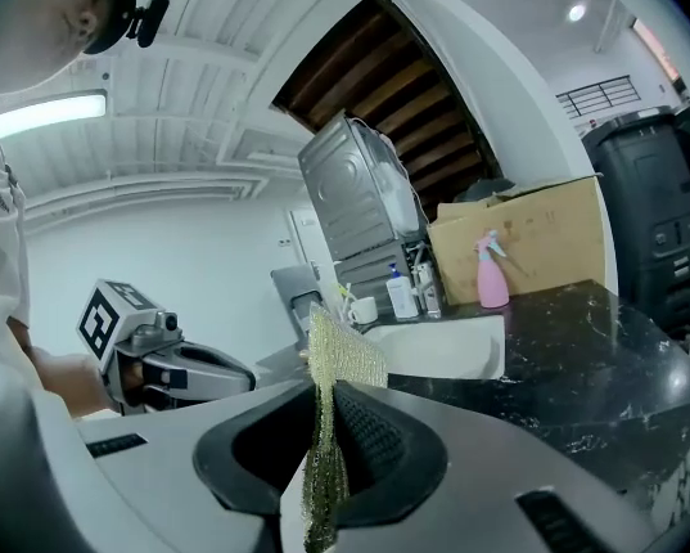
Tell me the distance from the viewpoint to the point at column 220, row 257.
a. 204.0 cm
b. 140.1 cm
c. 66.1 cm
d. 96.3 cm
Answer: a
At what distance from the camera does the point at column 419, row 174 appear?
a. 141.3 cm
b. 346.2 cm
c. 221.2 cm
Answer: c
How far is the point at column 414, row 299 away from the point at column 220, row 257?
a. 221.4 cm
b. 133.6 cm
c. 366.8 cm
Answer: a
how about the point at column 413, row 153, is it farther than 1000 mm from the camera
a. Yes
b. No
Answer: a
